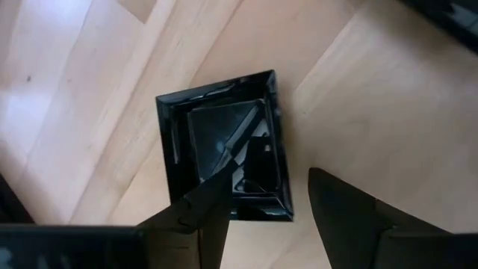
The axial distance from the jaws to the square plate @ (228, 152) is 1 cm.
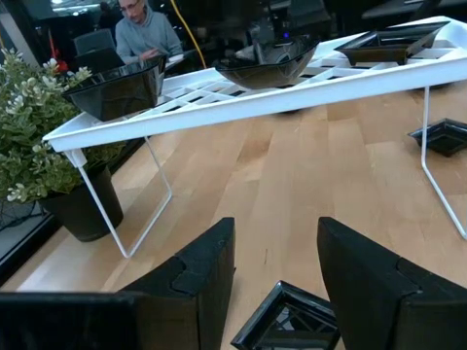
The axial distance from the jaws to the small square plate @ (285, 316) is 9 cm.
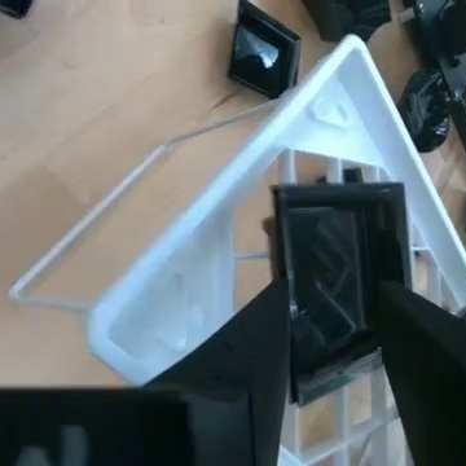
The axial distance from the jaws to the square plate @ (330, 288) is 2 cm.
